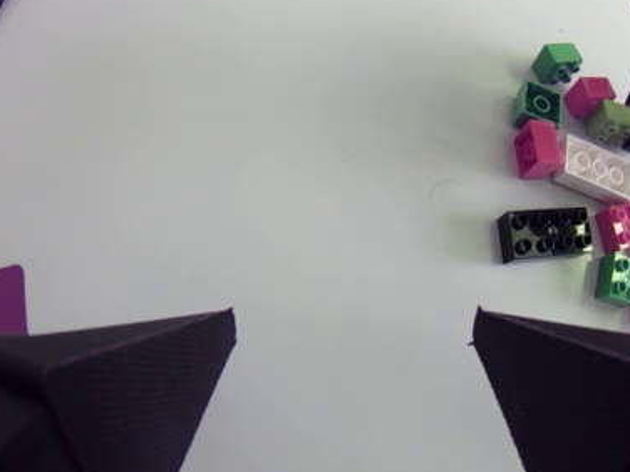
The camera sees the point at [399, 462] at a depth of 20.4cm.
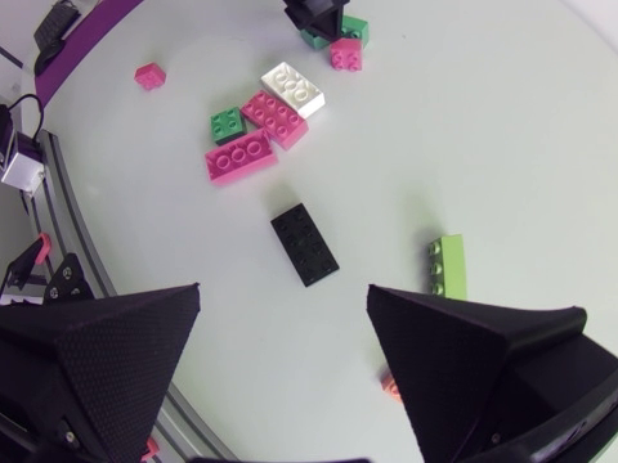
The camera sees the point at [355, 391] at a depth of 22.6cm.
